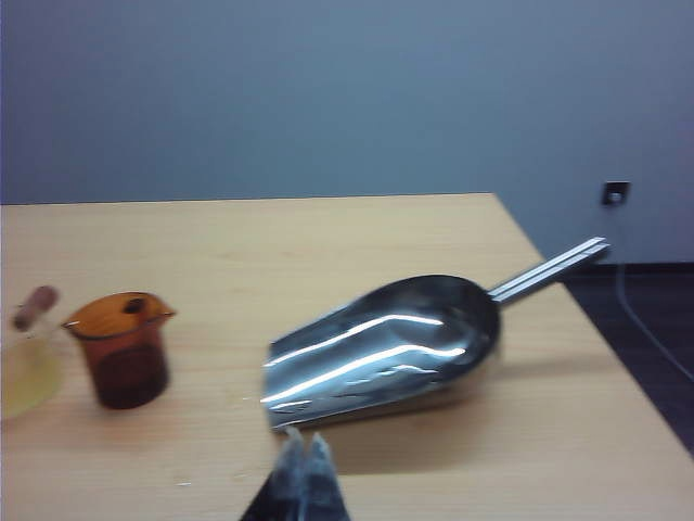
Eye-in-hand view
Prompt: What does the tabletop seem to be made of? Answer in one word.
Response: wood

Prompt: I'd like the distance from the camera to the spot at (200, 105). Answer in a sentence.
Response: The distance between the lens and the spot at (200, 105) is 68.4 in.

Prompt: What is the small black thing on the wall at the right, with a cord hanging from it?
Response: a power outlet with a plug

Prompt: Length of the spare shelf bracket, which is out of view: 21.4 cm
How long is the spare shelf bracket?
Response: 21.4 cm

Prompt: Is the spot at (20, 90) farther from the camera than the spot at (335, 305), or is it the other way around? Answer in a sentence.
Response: Between the spot at (20, 90) and the spot at (335, 305), the object deeper in the scene is the spot at (20, 90).

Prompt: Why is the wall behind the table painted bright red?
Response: The wall isn't red; it looks blue-grey.

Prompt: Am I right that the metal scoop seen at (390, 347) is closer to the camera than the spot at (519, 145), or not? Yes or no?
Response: yes

